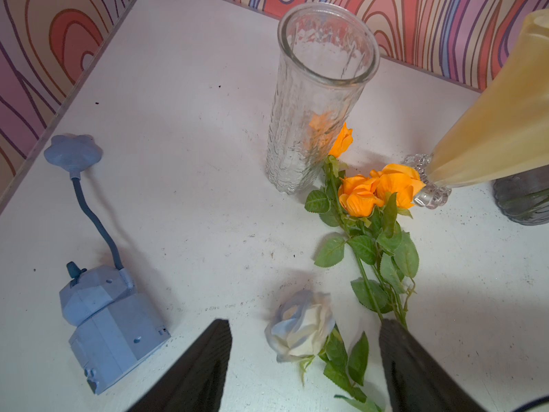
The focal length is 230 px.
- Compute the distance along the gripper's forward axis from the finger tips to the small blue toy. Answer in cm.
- 6.8 centimeters
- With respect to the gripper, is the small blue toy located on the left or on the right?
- left
